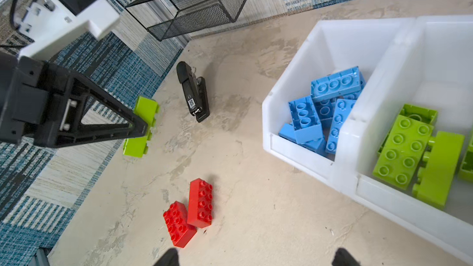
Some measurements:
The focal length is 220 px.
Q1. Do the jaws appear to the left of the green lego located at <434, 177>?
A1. yes

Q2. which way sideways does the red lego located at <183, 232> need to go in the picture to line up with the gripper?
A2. right

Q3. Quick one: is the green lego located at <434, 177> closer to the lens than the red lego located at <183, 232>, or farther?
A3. closer

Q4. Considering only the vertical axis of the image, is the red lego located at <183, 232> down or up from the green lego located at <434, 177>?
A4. down

